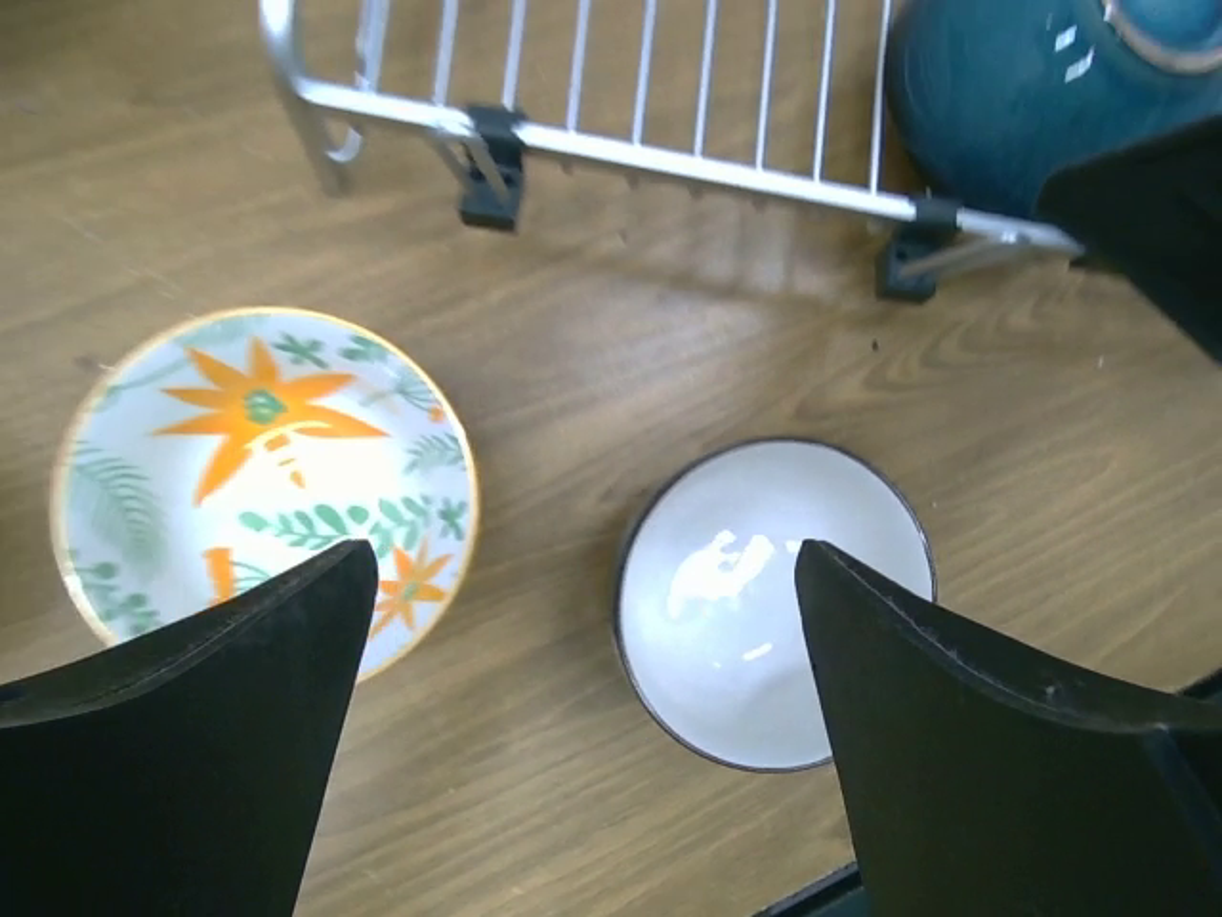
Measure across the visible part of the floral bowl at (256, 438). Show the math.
Physical span ≈ 12.1 cm
Edge pixels: (60, 457), (476, 513)
Span in the image = √((476 − 60)² + (513 − 457)²) = 420 px
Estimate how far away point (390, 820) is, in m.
0.286
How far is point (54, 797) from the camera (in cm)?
6.6
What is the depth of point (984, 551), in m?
0.332
